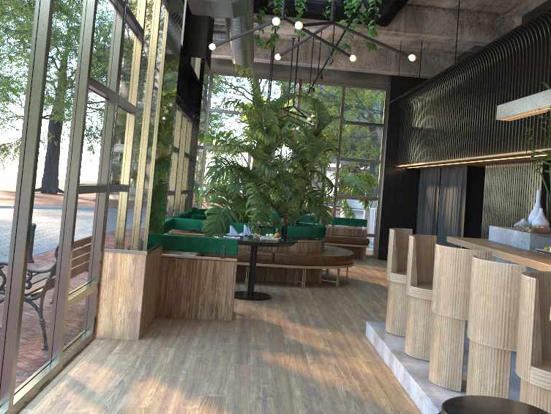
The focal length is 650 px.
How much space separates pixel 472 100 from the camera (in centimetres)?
924

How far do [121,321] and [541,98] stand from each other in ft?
13.8

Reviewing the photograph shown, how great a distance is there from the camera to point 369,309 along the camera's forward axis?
813 cm

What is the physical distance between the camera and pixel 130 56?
5.85 m

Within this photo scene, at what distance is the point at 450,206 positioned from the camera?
1152 cm

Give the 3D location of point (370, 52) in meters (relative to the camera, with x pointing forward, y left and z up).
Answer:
(13.26, -1.98, 3.22)

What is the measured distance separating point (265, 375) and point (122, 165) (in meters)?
2.24

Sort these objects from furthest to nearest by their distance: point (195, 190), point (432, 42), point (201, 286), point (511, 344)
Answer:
point (432, 42) > point (195, 190) > point (201, 286) > point (511, 344)

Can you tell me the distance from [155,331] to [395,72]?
8810 mm

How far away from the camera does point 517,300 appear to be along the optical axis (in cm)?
360

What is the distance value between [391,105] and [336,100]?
47.7 inches

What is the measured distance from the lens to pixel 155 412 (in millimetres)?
4208

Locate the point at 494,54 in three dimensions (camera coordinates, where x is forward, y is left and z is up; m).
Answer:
(8.32, -2.90, 2.02)

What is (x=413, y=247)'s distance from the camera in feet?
17.5

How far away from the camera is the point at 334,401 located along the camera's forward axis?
4.60m

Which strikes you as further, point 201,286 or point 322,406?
point 201,286

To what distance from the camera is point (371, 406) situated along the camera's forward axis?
14.9ft

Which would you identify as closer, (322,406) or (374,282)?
(322,406)

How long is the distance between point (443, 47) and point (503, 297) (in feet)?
32.5

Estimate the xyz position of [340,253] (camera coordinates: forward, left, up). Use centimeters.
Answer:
(1012, -101, -71)

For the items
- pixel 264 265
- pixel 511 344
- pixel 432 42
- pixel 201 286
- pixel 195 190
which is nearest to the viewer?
pixel 511 344

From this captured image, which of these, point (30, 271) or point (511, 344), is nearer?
point (511, 344)

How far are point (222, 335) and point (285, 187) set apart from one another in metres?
3.93
